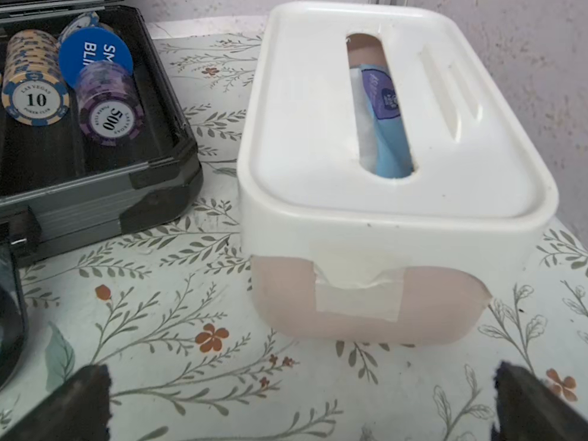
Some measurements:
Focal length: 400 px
end effector to the lid at (480, 177) axial (meters) ... 0.079
the lid at (480, 177) vertical displacement from gripper boresight, wrist camera (meters; count down as positive) ... -0.012
L/R of the lid at (480, 177) w.r.t. gripper ... right
